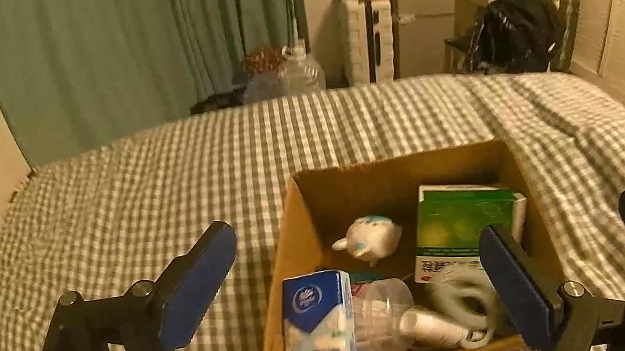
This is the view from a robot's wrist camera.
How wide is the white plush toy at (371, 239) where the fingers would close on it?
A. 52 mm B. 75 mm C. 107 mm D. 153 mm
A
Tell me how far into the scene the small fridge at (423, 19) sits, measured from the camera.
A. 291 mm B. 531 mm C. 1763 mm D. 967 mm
C
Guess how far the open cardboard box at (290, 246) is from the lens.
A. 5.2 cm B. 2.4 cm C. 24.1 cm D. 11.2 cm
C
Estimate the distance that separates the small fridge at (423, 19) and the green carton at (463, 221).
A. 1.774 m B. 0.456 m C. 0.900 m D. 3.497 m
A
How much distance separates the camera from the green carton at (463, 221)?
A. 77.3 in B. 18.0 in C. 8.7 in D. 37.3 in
C
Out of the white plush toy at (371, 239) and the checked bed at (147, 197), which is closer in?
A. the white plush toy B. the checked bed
A
